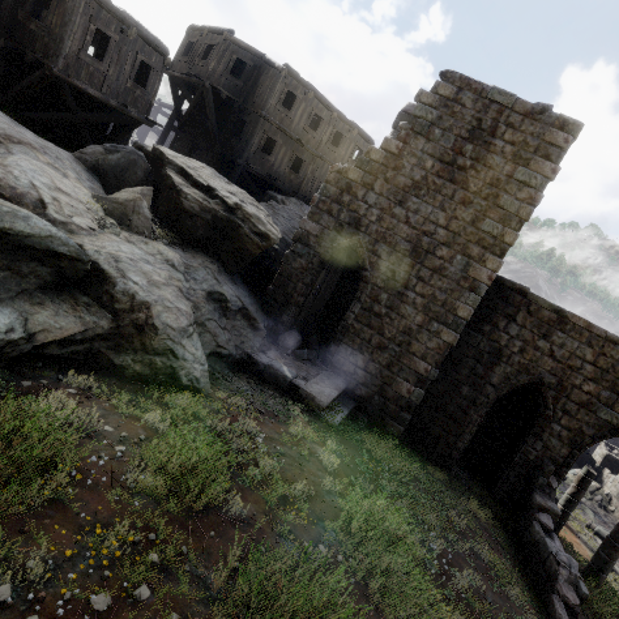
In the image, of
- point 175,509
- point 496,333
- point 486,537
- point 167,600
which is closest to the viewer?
point 167,600

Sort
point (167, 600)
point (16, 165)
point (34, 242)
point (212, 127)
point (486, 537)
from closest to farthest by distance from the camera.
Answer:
point (167, 600), point (34, 242), point (16, 165), point (486, 537), point (212, 127)

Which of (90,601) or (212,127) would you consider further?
(212,127)

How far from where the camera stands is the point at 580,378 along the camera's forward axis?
1199cm

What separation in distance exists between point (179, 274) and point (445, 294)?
7.42m

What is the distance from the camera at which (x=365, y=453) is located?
1014 cm

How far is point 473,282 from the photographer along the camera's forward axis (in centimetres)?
1185

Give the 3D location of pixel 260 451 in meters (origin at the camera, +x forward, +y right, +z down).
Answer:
(7.84, -0.86, 2.59)

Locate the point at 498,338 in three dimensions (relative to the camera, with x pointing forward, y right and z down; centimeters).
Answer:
(1272, 599, 91)

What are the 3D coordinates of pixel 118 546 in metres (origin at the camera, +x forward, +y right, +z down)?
(4.59, -1.96, 2.46)

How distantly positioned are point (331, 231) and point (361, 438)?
6.30 meters

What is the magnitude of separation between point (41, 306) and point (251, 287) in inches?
306

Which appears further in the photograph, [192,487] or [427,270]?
[427,270]

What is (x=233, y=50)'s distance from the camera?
22.6m

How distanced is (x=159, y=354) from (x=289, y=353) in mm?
5207

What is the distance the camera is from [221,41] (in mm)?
22411

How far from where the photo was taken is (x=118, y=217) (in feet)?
36.5

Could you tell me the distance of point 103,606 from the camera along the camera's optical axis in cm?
399

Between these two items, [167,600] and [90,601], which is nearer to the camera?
[90,601]

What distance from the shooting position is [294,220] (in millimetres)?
20141

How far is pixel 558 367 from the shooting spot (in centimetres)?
1218

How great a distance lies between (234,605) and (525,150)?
12.2m

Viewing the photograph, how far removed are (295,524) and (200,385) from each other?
3.52 metres
